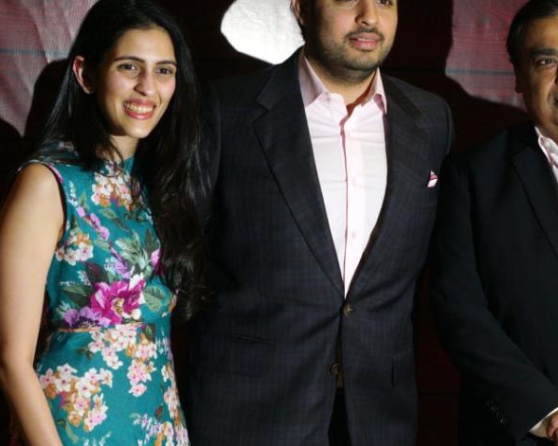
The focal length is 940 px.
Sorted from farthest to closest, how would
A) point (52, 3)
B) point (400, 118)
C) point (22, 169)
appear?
point (52, 3)
point (400, 118)
point (22, 169)

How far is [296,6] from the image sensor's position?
1944mm

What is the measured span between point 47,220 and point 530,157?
89cm

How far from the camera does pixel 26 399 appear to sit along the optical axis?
4.85 feet

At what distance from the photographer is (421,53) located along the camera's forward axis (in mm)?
2332

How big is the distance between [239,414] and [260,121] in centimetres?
57

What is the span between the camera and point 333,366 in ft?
5.92

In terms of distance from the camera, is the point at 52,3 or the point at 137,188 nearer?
the point at 137,188

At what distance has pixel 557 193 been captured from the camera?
5.74ft

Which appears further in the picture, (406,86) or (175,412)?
(406,86)

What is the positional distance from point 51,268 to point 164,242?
21cm

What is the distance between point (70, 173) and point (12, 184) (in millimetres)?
93

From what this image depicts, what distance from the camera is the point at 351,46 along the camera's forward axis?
1836 mm

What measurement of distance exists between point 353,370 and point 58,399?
554 millimetres

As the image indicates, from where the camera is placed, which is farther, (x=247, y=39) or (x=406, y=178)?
(x=247, y=39)

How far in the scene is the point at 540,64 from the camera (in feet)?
5.87

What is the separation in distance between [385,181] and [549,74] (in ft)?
1.23

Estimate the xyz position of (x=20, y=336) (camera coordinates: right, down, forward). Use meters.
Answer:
(-0.40, 0.18, 1.49)

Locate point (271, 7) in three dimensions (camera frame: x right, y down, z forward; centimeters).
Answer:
(-2, -52, 231)

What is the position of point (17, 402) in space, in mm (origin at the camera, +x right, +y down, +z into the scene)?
(-404, 279, 1486)

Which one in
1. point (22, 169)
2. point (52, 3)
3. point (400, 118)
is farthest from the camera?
point (52, 3)

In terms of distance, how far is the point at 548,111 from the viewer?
1784 mm

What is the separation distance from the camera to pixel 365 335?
179cm
